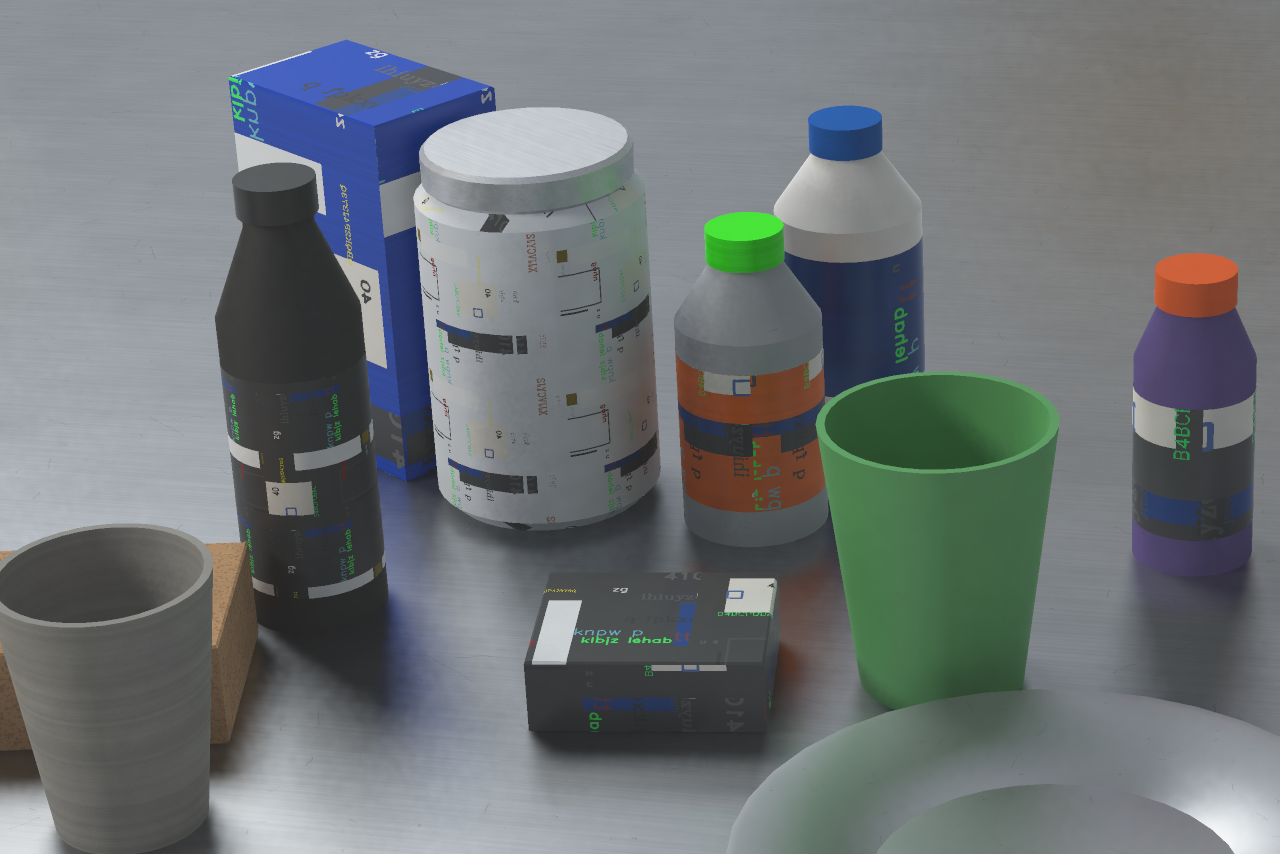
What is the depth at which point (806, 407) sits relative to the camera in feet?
4.195

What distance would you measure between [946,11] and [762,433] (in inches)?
26.27

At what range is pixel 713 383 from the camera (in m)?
1.269

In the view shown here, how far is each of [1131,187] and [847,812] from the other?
603 millimetres

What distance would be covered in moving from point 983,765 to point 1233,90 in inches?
27.91

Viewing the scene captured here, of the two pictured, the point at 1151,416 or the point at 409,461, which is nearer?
the point at 1151,416

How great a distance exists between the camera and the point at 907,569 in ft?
3.733

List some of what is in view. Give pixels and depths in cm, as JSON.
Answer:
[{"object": "bottle", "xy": [750, 391], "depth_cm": 126.6}, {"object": "jar", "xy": [538, 317], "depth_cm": 127.2}]

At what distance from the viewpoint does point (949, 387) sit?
118.8 cm

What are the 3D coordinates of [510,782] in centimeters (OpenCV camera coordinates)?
(-4.4, 12.1, 114.3)

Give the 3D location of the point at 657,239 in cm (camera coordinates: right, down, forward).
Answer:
(0.8, -8.9, 159.2)

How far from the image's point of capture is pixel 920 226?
137.0 centimetres

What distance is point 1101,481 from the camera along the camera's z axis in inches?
52.35

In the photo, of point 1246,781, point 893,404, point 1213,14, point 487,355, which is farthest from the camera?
point 1213,14

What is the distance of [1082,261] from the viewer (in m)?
1.539

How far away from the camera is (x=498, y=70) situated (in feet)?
6.013

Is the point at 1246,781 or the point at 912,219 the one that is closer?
the point at 1246,781

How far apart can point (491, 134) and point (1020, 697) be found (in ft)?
1.041
